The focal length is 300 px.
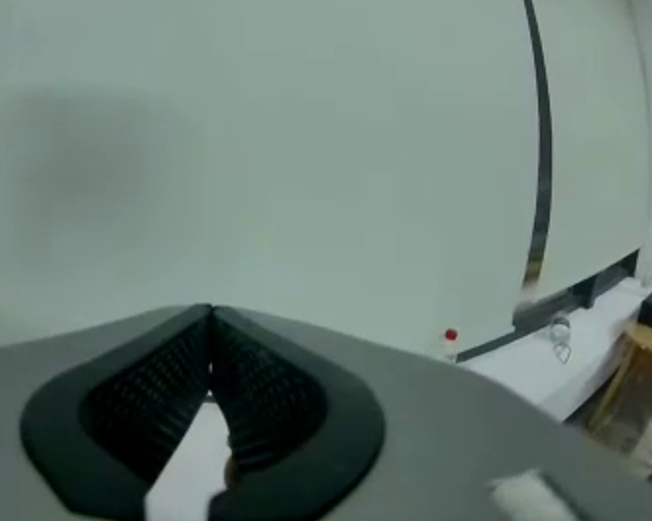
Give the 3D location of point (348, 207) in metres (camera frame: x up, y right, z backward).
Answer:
(0.106, 0.048, -0.626)

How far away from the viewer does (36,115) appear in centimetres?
30.6

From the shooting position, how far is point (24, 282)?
0.41m

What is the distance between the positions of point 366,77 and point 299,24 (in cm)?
17.7

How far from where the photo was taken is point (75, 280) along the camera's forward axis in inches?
17.79

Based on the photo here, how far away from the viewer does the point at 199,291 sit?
562mm

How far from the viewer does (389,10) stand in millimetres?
537

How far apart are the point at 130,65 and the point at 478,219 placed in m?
0.89

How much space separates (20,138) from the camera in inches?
12.08

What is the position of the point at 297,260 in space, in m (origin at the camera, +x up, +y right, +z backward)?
(-0.001, -0.056, -0.624)

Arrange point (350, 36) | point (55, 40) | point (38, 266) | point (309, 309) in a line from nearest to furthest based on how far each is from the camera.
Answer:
point (55, 40) → point (38, 266) → point (350, 36) → point (309, 309)

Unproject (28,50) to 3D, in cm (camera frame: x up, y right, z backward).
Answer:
(35.4, -51.7, -25.0)

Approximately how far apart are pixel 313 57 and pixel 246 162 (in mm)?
249

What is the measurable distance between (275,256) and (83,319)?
0.42 metres

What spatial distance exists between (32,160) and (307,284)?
1.995 ft

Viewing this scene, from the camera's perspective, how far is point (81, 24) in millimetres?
282

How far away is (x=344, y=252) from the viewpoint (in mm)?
663

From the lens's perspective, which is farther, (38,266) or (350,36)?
(350,36)

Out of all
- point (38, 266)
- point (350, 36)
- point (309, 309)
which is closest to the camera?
point (38, 266)

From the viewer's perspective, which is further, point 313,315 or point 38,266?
point 313,315

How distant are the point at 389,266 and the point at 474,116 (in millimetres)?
424

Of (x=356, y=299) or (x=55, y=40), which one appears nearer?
(x=55, y=40)

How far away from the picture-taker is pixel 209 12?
15.01 inches
